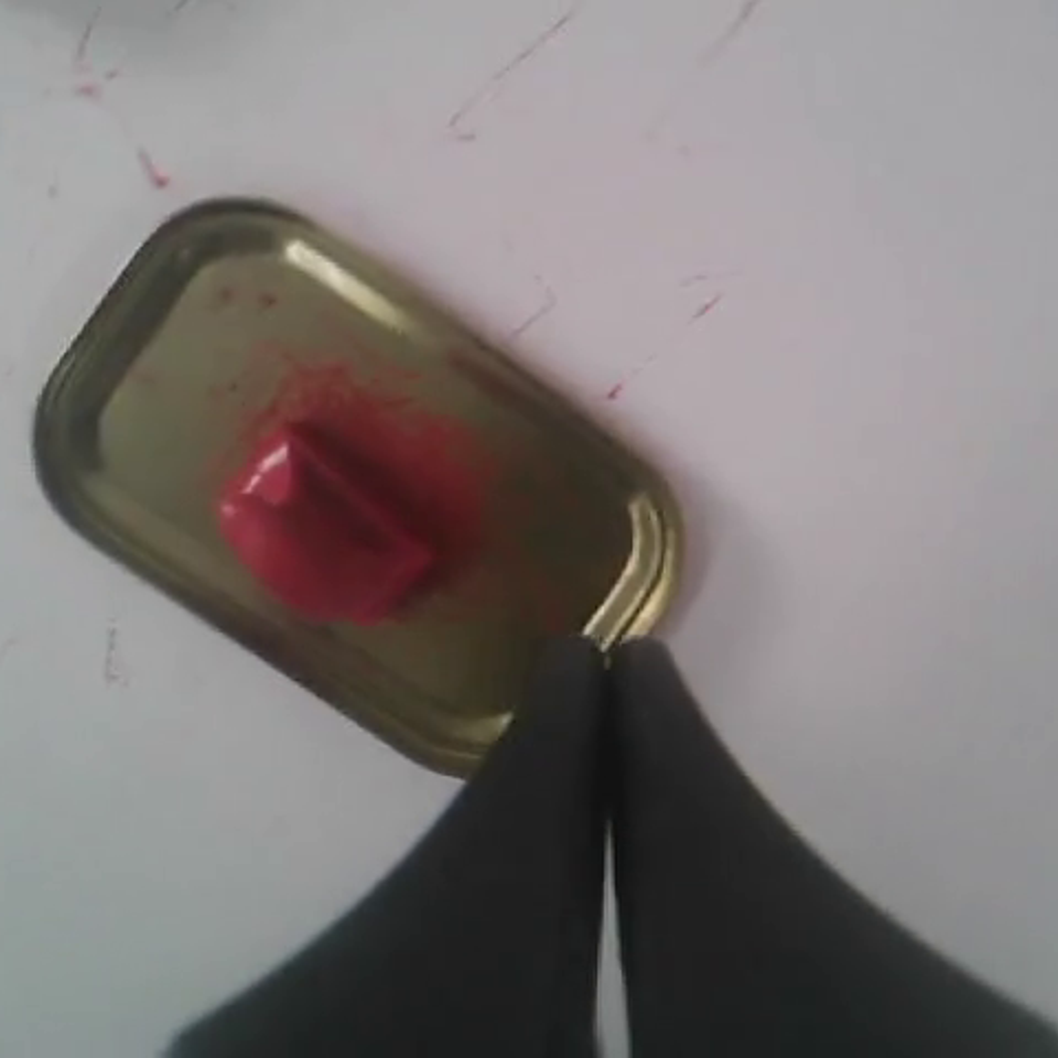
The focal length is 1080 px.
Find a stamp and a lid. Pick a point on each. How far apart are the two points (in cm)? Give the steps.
Stamp: pixel (329, 525), depth ≈ 23.0 cm
Lid: pixel (166, 375), depth ≈ 24.1 cm
Gap in the image plane ≈ 5.0 cm
Depth gap = 24.1 − 23.0 = 1.1 cm
Total distance = √(gap in the image plane² + depth gap²) = √(5.0² + 1.1²) = 5.1 cm
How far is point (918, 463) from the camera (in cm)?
24.9
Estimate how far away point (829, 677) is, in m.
0.251
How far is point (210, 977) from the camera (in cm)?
25.2
